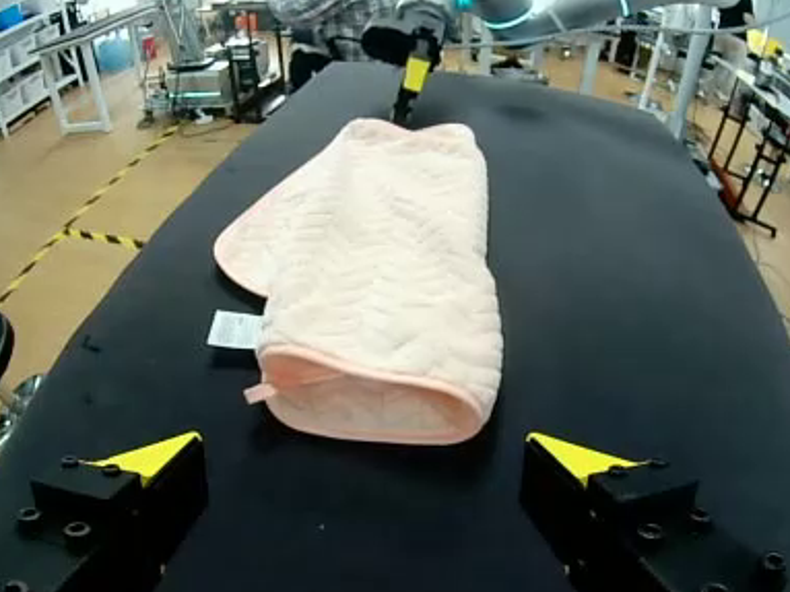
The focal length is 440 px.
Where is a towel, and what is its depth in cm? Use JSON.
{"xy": [361, 250], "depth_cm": 34.1}
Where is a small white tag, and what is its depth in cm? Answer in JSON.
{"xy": [238, 331], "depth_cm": 31.1}
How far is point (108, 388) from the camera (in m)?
0.287
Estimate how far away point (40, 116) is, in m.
2.964
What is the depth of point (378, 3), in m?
1.669
